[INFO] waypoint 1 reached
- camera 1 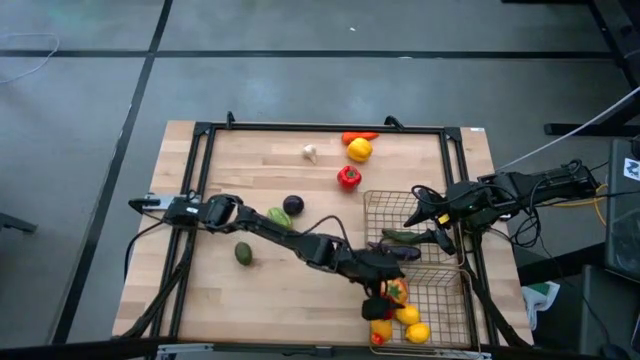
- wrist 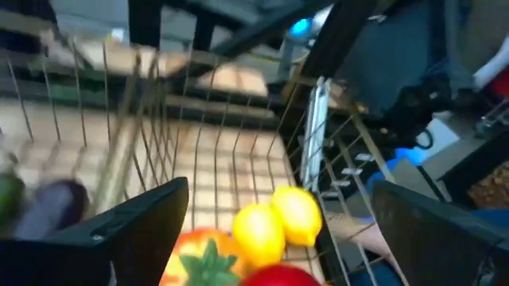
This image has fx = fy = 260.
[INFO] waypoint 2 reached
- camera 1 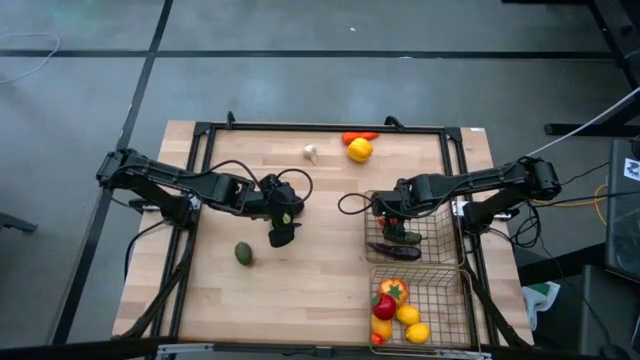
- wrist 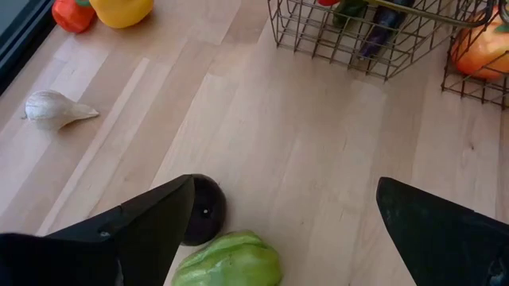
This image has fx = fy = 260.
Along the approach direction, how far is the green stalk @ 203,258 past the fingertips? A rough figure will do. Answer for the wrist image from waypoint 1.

That'd be 2 inches.

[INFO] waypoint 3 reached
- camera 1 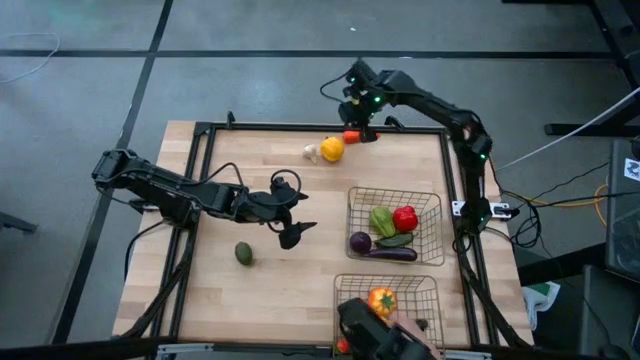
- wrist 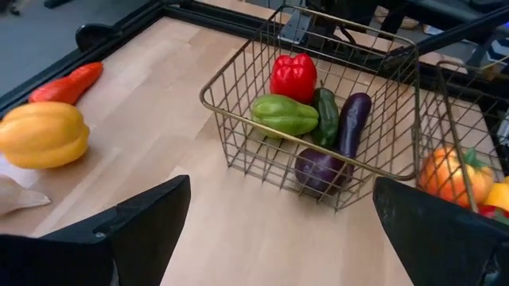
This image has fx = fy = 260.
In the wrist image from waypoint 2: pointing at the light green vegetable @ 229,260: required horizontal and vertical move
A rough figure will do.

That's 1 inch to the left and 4 inches down.

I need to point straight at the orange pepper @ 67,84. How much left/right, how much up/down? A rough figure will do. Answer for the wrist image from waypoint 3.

Move the gripper 11 inches to the left and 0 inches up.

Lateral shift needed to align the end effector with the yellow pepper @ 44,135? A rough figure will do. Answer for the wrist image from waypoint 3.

Approximately 10 inches to the left.

